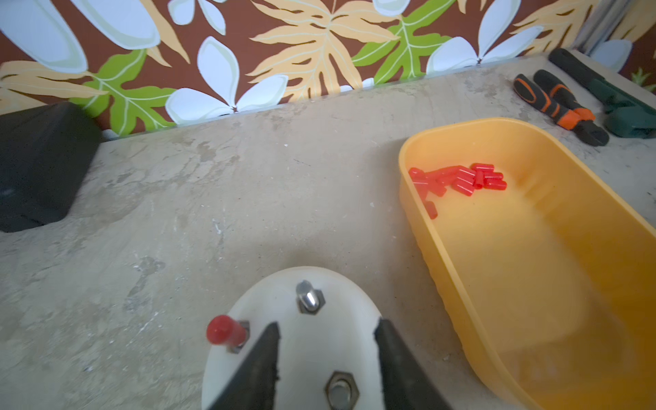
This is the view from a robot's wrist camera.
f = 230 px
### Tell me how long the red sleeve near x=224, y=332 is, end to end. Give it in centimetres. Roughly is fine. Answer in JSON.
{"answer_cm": 2}

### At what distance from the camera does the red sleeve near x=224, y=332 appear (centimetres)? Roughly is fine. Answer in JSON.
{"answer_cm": 10}

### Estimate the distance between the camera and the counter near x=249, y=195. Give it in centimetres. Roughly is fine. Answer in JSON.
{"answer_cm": 31}

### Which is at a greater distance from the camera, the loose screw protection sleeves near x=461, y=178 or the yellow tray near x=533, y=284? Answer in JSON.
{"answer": "loose screw protection sleeves"}

